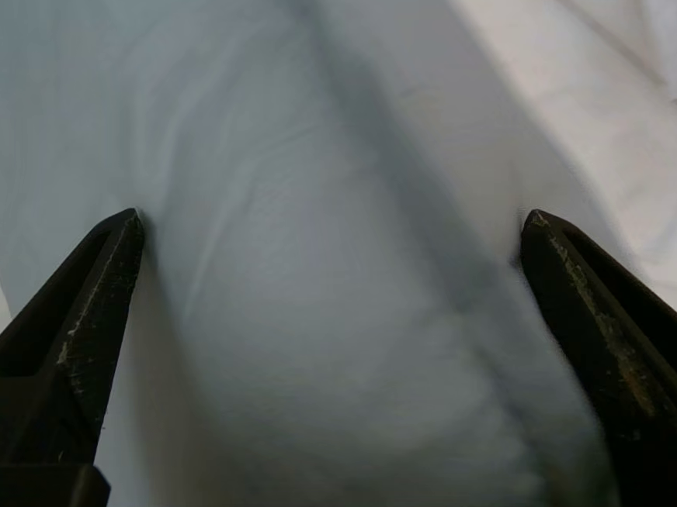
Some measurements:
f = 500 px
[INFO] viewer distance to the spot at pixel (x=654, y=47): 20.7 inches.
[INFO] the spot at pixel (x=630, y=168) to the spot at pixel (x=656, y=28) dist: 5.6 inches.
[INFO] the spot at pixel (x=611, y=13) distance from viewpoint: 23.1 inches.
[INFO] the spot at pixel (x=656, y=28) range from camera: 20.8 inches.
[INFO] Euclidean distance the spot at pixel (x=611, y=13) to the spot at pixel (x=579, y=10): 1.6 inches.
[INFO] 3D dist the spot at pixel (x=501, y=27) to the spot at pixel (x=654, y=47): 6.2 inches.
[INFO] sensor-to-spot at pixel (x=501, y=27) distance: 23.6 inches.
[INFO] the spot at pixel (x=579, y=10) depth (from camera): 24.3 inches.
